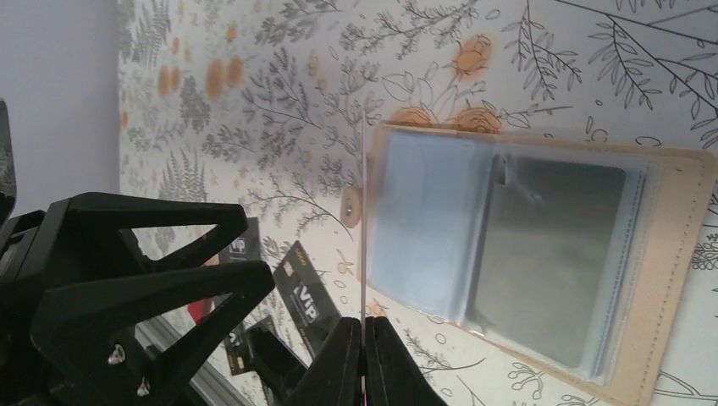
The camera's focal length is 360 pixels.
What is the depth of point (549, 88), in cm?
16.2
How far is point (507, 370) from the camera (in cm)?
18.2
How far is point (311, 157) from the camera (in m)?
0.277
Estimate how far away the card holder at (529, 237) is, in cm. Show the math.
Physical size: about 15.3 cm
Edges: (365, 253), (683, 280)
Size in pixels = sqrt((683 - 365)^2 + (280 - 253)^2) = 319 px
Depth = focal length * physical size / size in pixels = 360 * 15.3 / 319 = 17.3 cm
